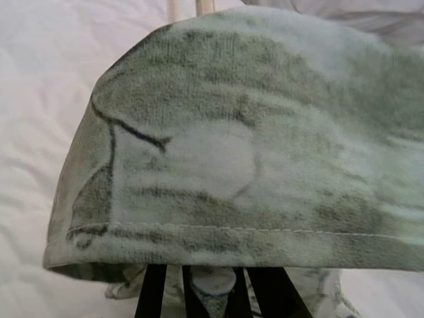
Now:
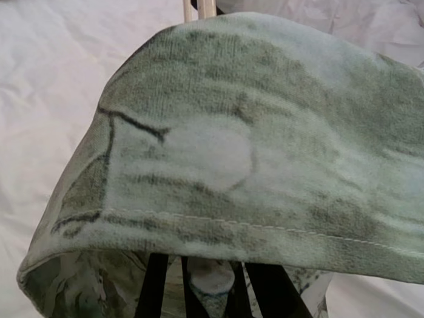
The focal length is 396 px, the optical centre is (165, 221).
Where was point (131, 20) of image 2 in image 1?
out of view
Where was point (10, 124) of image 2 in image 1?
out of view
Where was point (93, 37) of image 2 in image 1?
out of view
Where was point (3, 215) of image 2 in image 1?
out of view
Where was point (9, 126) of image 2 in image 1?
out of view
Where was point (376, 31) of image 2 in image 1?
out of view
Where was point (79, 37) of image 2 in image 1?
out of view
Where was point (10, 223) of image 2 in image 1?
out of view
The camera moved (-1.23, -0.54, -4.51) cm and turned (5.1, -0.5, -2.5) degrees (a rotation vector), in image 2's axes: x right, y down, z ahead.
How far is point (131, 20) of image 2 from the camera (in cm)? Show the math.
Match in image 1: out of view, so can't triangulate
Estimated depth ~ 73.8 cm
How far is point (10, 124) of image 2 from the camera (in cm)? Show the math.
Match in image 1: out of view, so can't triangulate
Estimated depth ~ 54.2 cm
